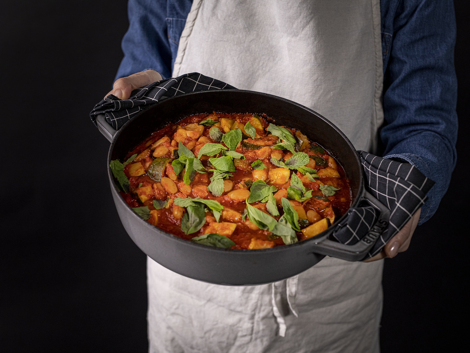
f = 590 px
### How far does the cast iron pot near [240, 259] sit from the apron waist tie near [284, 301]? Report lengths in centimeters. Number only.
34.2

### What's the end-to-end length of the pot rim near [238, 251]? Report lengths in centimeters. Number only.
26.8

### Which one's further back, the cast iron pot near [240, 259] or the apron waist tie near [284, 301]?
apron waist tie

